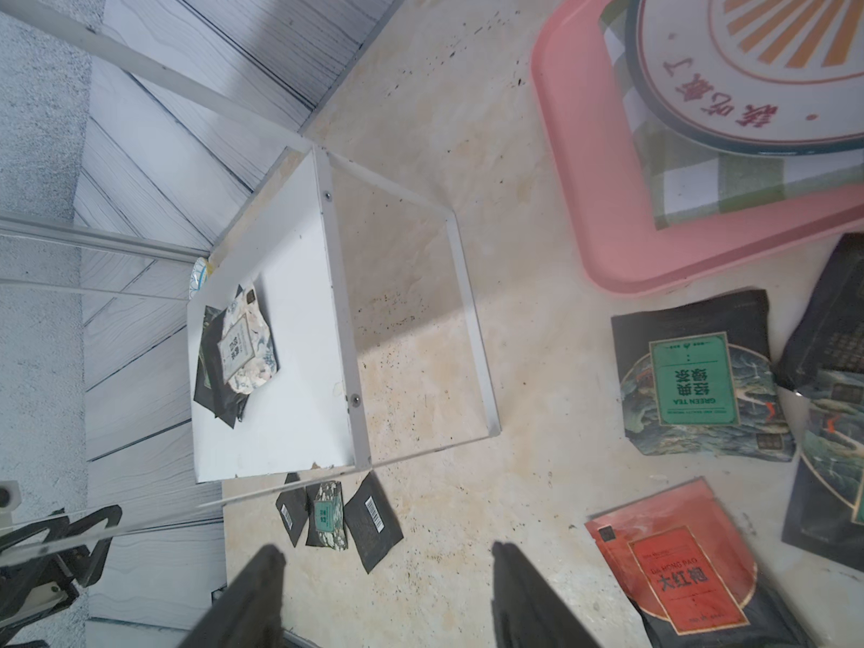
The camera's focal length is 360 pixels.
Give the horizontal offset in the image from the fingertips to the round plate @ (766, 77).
Right by 193 mm.

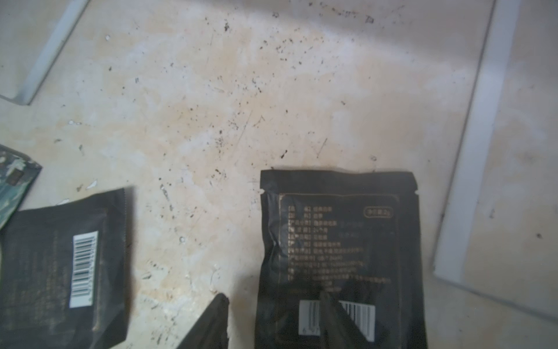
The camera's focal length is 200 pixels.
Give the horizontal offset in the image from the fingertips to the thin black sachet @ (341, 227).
Right by 32 mm.

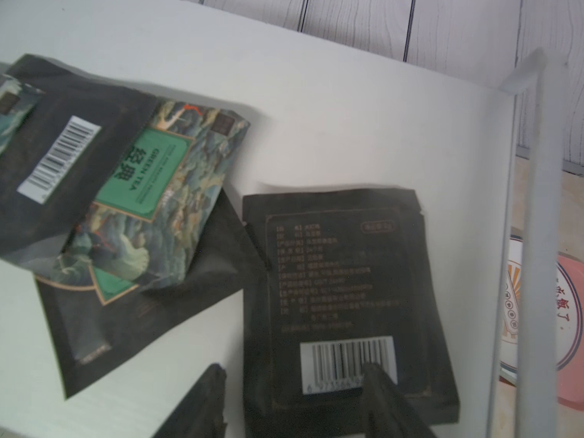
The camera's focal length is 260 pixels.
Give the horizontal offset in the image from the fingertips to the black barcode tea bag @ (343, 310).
Right by 17 mm.

